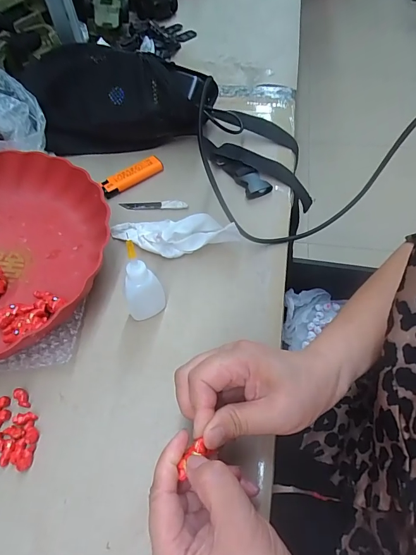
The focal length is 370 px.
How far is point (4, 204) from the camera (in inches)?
16.46

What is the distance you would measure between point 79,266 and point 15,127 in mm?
197

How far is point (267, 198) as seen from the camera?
0.434m

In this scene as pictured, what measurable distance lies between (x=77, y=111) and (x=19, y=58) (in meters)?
0.209

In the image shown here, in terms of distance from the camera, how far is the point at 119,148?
0.492 meters

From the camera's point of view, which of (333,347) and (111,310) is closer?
(333,347)

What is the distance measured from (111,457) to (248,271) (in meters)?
0.207

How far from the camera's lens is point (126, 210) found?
0.433 metres

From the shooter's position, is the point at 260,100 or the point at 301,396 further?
the point at 260,100

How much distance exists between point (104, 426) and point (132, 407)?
2.5 centimetres

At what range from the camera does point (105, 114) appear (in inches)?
17.82

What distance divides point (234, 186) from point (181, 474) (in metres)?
0.319

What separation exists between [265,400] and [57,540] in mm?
171

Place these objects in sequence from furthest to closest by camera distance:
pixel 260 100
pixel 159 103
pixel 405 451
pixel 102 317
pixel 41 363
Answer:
pixel 260 100
pixel 159 103
pixel 102 317
pixel 41 363
pixel 405 451

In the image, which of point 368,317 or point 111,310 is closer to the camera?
point 368,317

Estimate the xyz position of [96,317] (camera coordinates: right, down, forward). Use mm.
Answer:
(-105, 38, 345)

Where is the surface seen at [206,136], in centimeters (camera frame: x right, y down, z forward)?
(-0.2, -19.3, 50.2)

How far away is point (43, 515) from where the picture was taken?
259 mm

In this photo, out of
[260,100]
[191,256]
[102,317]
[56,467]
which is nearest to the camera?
[56,467]

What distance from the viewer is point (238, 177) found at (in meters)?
0.440

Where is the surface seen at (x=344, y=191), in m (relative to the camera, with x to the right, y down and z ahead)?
(0.685, -0.429, 1.842)

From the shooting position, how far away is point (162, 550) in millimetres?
196

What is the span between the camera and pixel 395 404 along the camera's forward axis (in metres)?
0.235
